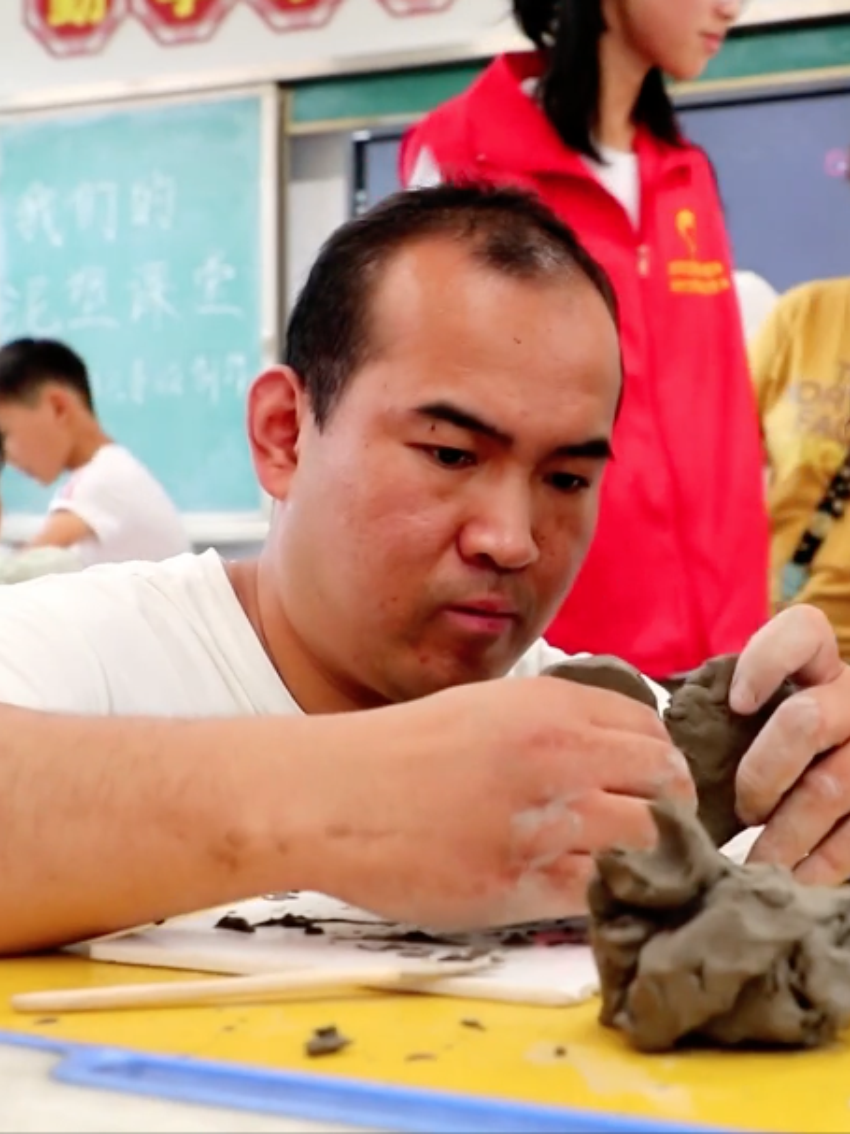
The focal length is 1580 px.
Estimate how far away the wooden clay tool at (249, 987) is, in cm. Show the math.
Opposite edges: (12, 1008), (488, 966)
Real size parallel to the image plane ≈ 21.2 cm
Size in the image = √((488 − 12)² + (1008 − 966)²) = 478 px
Distance = focal length × real size ÷ size in the image = 1580 × 21.2 ÷ 478 = 70.1 cm
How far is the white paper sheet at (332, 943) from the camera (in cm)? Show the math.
Opposite edges: (83, 943), (597, 992)
Real size parallel to the image plane ≈ 26.2 cm
Size in the image = √((597 − 83)² + (992 − 943)²) = 516 px
Distance = focal length × real size ÷ size in the image = 1580 × 26.2 ÷ 516 = 80.2 cm
